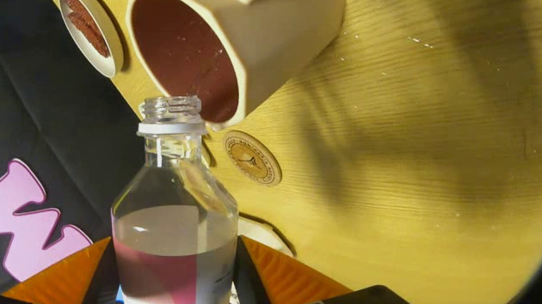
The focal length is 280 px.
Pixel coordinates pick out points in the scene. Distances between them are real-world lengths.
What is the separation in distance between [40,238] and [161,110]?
2.339 feet

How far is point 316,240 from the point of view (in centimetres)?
44.5

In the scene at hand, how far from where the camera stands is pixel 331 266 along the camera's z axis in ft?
1.543

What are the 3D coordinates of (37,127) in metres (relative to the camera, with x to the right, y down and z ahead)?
(-0.578, -0.063, 0.528)

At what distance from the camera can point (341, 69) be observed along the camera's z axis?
22.7cm

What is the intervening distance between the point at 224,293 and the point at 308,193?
265 millimetres

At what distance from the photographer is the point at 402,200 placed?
281 mm

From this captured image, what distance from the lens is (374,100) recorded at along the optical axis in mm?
230

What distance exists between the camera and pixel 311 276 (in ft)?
0.363

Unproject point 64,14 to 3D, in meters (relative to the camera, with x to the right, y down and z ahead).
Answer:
(-0.405, -0.334, 0.398)

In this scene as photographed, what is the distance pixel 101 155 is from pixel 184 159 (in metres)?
0.631

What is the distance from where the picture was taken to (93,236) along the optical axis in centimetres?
58.7

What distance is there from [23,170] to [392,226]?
779 millimetres

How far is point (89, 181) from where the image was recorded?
1.951 feet

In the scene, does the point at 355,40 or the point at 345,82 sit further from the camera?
the point at 345,82

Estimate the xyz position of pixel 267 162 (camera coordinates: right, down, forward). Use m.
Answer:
(-0.005, 0.017, 0.384)

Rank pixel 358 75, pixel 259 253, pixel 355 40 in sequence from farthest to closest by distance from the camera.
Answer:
pixel 358 75 > pixel 355 40 > pixel 259 253

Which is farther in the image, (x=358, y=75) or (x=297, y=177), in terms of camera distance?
(x=297, y=177)

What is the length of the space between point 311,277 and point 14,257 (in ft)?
2.599

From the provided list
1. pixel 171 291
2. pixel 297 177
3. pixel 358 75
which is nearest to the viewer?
pixel 171 291

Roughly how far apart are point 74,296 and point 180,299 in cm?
4.8

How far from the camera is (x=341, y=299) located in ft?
0.280

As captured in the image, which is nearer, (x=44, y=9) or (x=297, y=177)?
(x=297, y=177)
